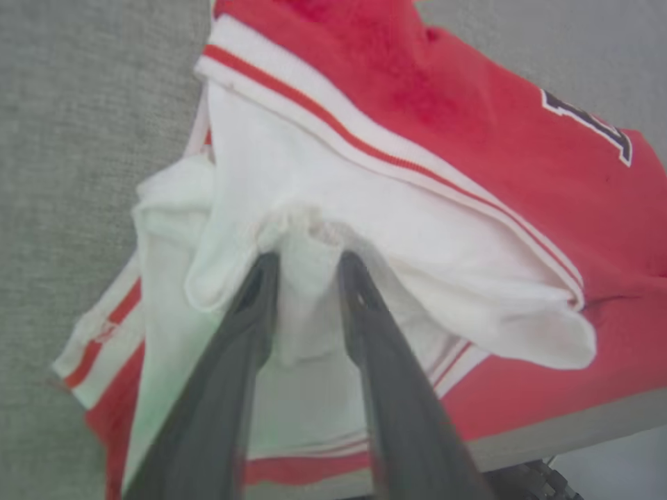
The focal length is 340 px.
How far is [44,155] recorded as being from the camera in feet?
0.283

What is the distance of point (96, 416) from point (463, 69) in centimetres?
17.3

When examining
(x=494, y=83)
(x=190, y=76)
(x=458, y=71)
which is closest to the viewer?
(x=190, y=76)

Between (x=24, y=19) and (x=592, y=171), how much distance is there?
239mm

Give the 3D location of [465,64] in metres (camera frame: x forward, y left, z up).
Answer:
(0.134, -0.053, 0.074)

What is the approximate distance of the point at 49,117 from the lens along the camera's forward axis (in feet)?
0.285

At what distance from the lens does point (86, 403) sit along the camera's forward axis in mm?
93

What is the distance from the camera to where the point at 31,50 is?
85mm

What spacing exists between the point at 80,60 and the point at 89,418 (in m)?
0.103

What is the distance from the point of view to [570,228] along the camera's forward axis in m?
0.167

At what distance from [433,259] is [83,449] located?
0.126m

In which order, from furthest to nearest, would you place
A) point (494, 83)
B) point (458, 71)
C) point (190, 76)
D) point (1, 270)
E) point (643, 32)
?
point (643, 32) → point (494, 83) → point (458, 71) → point (190, 76) → point (1, 270)

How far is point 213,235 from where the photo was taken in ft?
0.332

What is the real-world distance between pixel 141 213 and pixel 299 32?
77 millimetres

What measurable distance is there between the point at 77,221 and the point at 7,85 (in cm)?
4.0

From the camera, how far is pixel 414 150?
131 mm

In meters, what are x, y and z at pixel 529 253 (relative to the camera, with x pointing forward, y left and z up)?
(0.146, -0.083, -0.001)

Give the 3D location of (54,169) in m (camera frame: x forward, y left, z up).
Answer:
(0.087, 0.076, 0.022)

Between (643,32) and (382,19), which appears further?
(643,32)

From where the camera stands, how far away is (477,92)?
13.9 centimetres

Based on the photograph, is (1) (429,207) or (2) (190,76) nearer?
(2) (190,76)

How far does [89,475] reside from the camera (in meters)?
0.093
